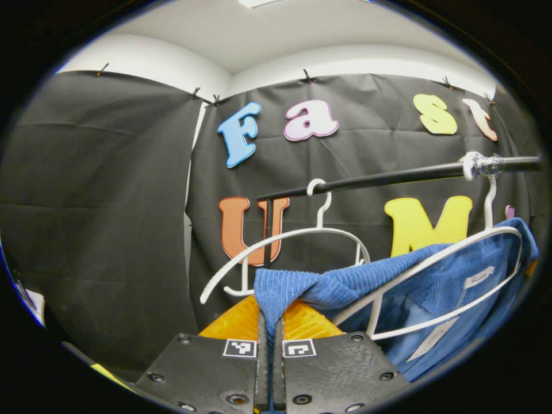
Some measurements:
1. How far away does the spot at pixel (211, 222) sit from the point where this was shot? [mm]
687 millimeters
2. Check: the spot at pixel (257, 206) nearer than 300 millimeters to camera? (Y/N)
N
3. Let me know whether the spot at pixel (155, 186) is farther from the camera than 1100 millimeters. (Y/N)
N
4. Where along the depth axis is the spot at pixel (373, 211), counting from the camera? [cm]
46.6 centimeters
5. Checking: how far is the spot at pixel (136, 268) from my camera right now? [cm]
47.9 centimeters
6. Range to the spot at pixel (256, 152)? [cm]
66.2 centimeters
